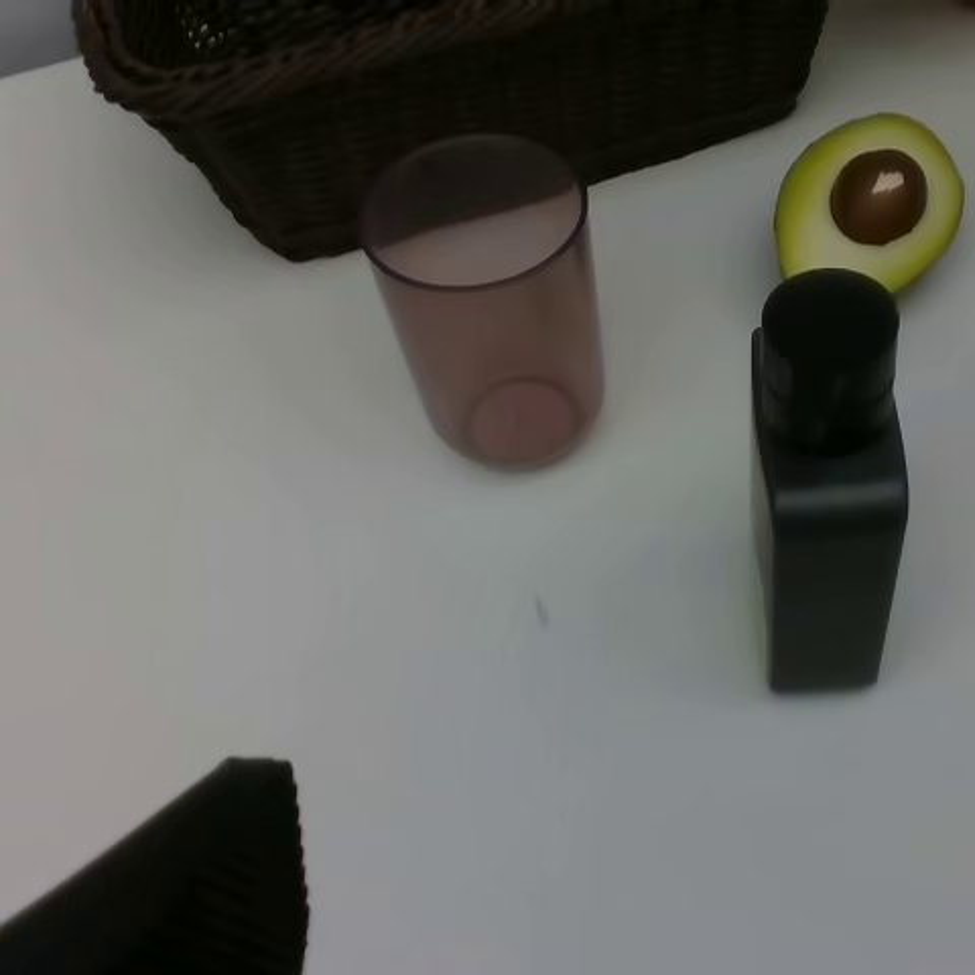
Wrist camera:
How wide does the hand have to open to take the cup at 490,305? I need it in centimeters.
6.4 cm or so.

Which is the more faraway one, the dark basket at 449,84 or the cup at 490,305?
The dark basket lies farther out.

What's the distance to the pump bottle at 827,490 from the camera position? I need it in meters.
Around 0.294 m.

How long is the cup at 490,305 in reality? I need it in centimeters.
I'd guess 11.1 cm.

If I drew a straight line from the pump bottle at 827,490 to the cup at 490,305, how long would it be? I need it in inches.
My estimate is 4.6 in.

